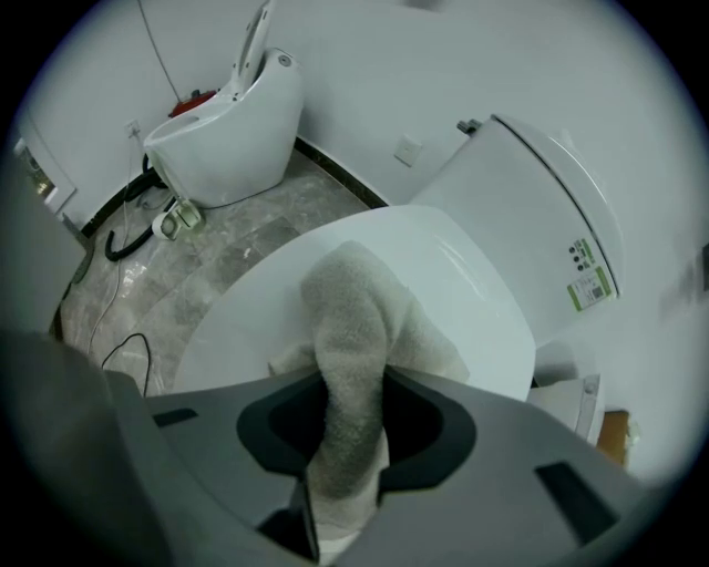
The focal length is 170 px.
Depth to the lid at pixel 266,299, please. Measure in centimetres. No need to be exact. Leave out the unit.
13
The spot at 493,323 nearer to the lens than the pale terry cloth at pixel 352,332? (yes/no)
no
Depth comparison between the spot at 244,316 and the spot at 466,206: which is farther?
spot at 466,206
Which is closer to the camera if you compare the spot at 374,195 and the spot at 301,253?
spot at 301,253
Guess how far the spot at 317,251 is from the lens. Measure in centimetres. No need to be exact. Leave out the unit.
16
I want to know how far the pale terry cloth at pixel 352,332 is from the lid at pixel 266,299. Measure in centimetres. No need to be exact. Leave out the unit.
8
